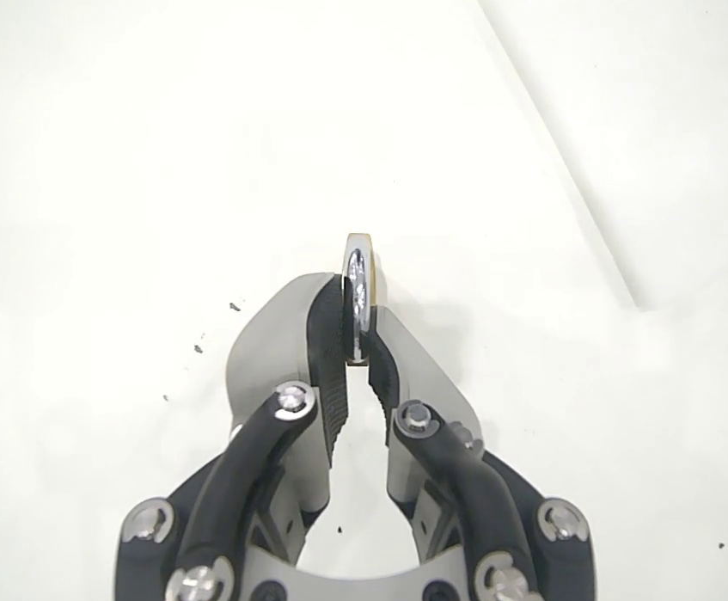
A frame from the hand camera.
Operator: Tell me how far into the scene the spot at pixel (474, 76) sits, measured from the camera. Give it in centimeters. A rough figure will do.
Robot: Depth: 17 centimeters.
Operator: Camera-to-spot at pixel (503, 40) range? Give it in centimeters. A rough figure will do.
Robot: Looks like 17 centimeters.
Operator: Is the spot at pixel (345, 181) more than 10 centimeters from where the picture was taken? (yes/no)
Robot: yes
